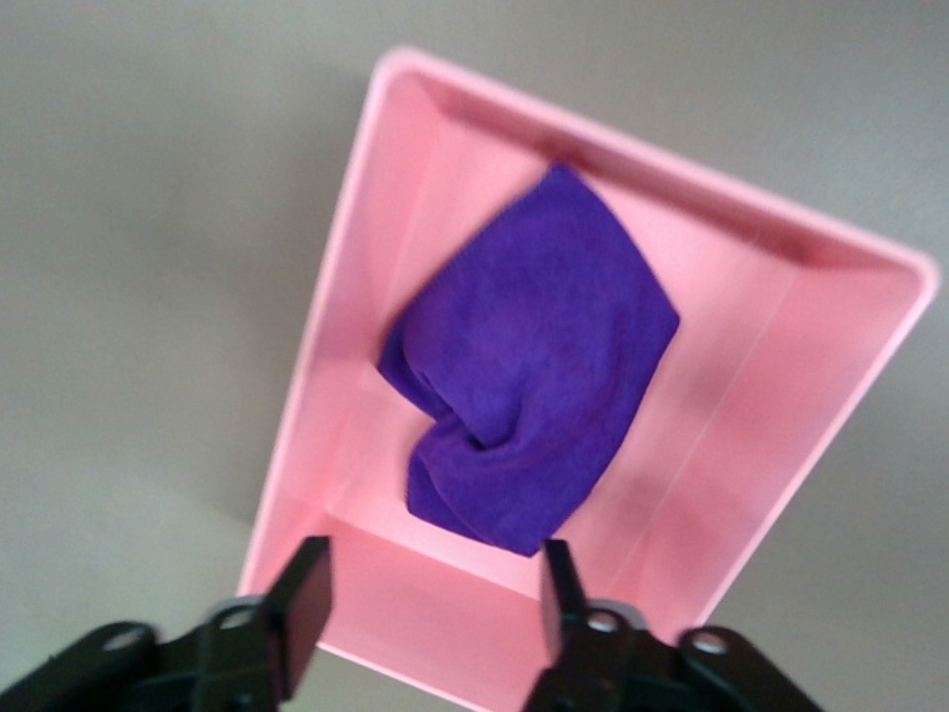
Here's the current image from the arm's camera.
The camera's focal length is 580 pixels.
- estimated width of the cloth: 22.0 centimetres
- estimated depth of the cloth: 33.9 centimetres
